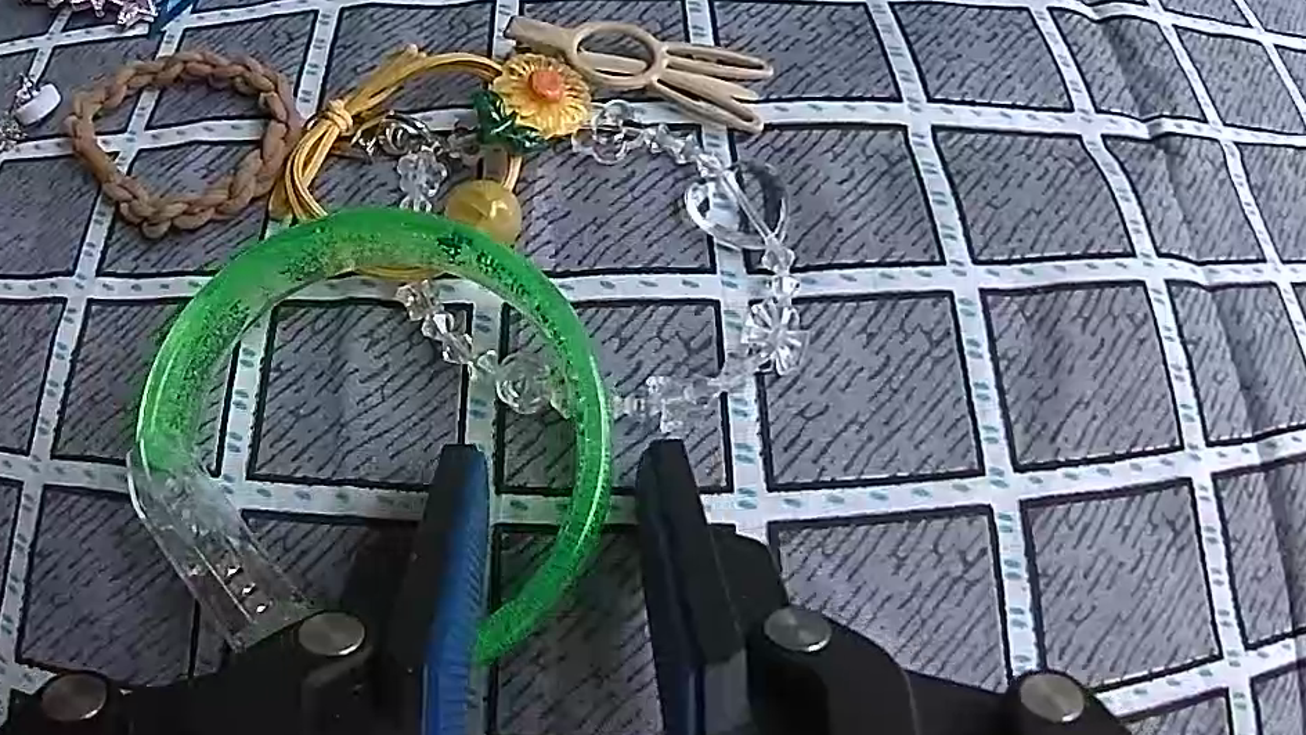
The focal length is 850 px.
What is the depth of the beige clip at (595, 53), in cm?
17.5
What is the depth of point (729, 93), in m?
0.168
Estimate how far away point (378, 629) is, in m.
0.077
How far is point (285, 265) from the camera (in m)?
0.142
